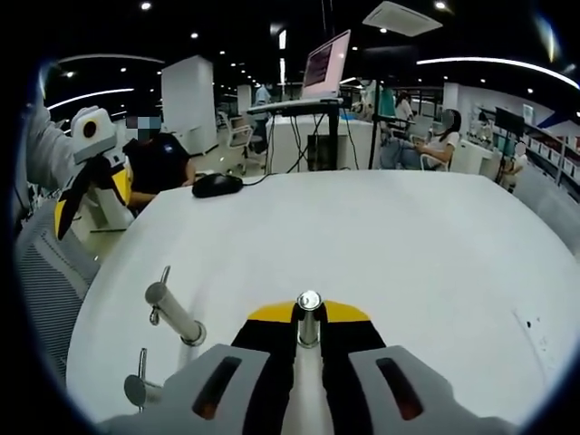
Checking: how far is the spot at pixel (382, 98) from my camera right now, in mm? Use a full sentence.
The spot at pixel (382, 98) appears at a camera distance of 1266 millimeters.
Which one is closer up, the spot at pixel (200, 295) or the spot at pixel (429, 106)? Use a full sentence.
Of the spot at pixel (429, 106) and the spot at pixel (200, 295), the one nearer the lens is the spot at pixel (200, 295).
Guess how far the spot at pixel (241, 318) is from the lens. Use mm. Use a full sentence.
Looking through the camera, the spot at pixel (241, 318) is about 147 millimeters away.
Along the viewing direction, how far away is the spot at pixel (336, 185), in mm? Use a full sentence.
Measured from the camera, the spot at pixel (336, 185) is 378 millimeters away.
What distance separates the spot at pixel (336, 185) from the spot at pixel (241, 318), in mm? Use a full sentence.
The 3D distance between the spot at pixel (336, 185) and the spot at pixel (241, 318) comes to 305 millimeters.
Find the depth of the spot at pixel (249, 235). Use mm. Use a full sentence.
The photo places the spot at pixel (249, 235) at a depth of 247 millimeters.
Give the depth of the spot at pixel (402, 257) relative to the camera. Use mm. Use a full sentence.
The spot at pixel (402, 257) sits 204 millimeters from the camera.
Could you work out the distance between the spot at pixel (200, 295) and the spot at pixel (402, 257), in mm? Use a full sentence.
The Euclidean distance from the spot at pixel (200, 295) to the spot at pixel (402, 257) measures 229 millimeters.
